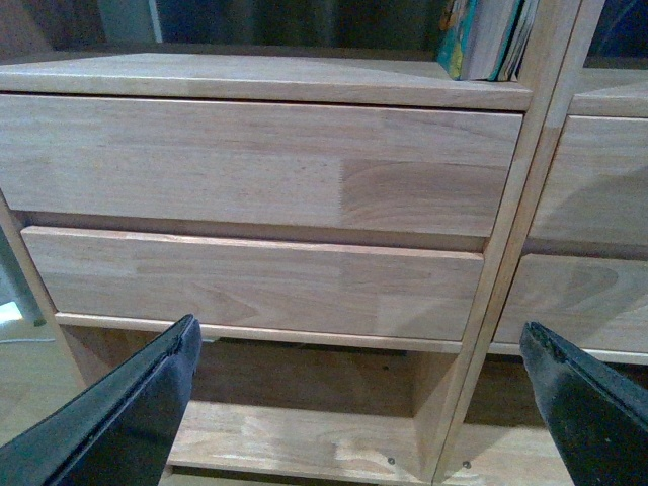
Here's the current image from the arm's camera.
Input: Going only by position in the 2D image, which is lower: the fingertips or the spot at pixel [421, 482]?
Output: the spot at pixel [421, 482]
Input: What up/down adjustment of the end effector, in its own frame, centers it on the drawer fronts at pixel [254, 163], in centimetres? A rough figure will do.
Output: down 6 centimetres
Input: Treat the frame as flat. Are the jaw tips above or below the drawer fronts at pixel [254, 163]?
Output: below
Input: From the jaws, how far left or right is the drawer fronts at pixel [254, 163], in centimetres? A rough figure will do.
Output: left 8 centimetres
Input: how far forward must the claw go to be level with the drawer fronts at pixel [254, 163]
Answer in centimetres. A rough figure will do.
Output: 31 centimetres
